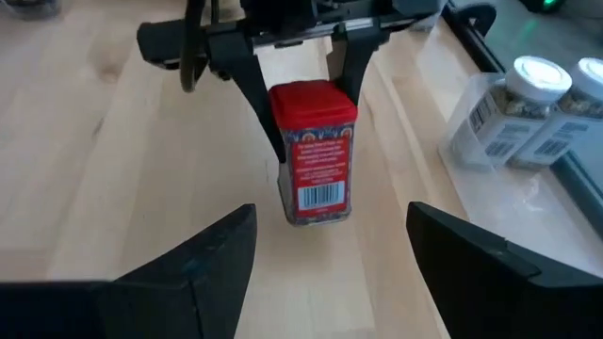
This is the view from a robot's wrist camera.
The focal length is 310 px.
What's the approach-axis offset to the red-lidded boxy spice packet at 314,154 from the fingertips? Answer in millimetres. 73 mm
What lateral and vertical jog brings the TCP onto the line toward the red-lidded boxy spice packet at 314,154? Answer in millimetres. left: 3 mm, up: 2 mm
